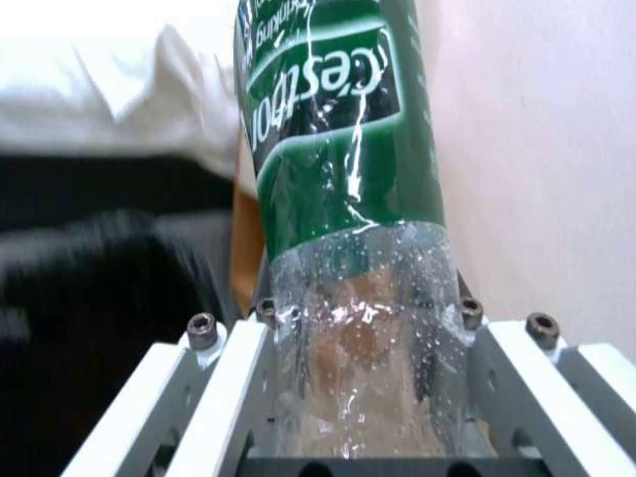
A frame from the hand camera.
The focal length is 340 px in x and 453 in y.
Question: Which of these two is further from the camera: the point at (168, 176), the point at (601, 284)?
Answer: The point at (168, 176).

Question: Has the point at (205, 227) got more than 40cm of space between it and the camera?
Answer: Yes.

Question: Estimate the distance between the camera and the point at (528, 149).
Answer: 73.2cm.

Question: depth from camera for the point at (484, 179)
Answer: 79.6cm.

